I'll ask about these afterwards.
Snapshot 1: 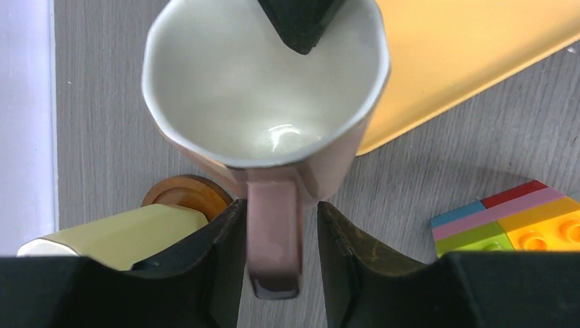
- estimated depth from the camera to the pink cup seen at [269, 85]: 13.7 cm
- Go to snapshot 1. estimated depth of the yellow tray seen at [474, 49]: 18.5 cm
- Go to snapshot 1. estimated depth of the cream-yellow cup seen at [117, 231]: 18.4 cm
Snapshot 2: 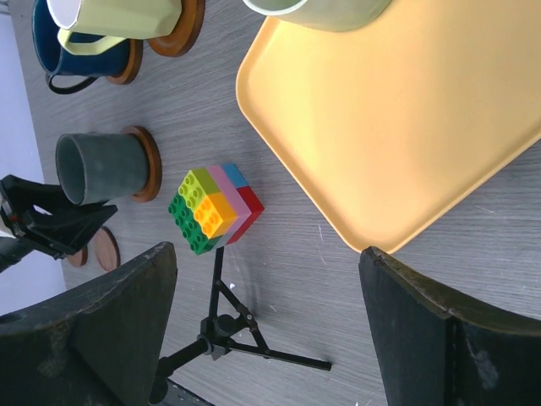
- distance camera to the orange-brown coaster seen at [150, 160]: 48.9 cm
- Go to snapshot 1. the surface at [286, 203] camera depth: 9.5 cm
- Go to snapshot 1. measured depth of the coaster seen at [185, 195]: 26.5 cm
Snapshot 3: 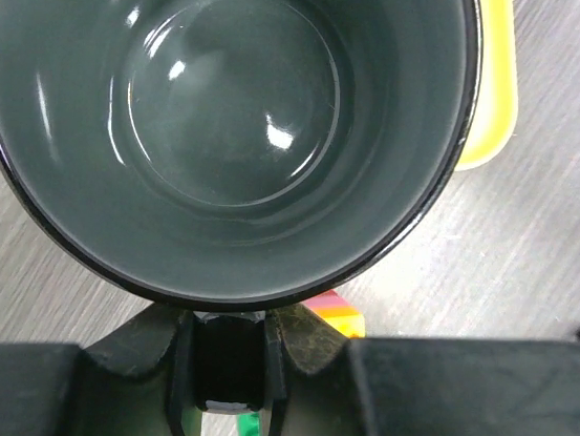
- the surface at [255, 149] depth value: 14.6 cm
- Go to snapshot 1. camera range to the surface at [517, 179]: 18.9 cm
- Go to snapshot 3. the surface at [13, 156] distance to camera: 8.3 cm
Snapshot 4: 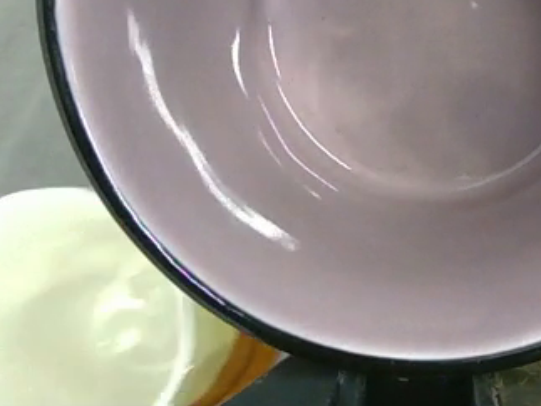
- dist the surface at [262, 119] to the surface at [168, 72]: 2.1 cm
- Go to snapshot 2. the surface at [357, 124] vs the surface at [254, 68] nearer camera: the surface at [357, 124]
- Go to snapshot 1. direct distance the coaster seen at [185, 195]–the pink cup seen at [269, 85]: 16.3 cm
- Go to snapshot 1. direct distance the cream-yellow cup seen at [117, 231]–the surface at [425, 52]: 21.4 cm
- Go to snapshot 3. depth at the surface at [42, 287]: 24.3 cm
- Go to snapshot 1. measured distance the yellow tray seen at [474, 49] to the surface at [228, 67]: 14.7 cm
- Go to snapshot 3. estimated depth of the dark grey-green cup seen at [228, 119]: 14.5 cm
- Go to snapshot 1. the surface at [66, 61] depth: 30.4 cm
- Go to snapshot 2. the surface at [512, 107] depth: 22.3 cm
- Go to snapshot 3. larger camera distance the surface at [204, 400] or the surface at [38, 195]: the surface at [204, 400]
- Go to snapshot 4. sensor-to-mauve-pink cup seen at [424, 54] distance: 13.0 cm
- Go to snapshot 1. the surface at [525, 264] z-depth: 3.3 cm
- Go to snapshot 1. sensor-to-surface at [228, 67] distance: 12.6 cm
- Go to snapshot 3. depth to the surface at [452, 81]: 9.1 cm
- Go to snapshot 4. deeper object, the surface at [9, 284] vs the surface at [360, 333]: the surface at [9, 284]
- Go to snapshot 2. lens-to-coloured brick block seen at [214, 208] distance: 34.6 cm
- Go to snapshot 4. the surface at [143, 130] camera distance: 10.8 cm
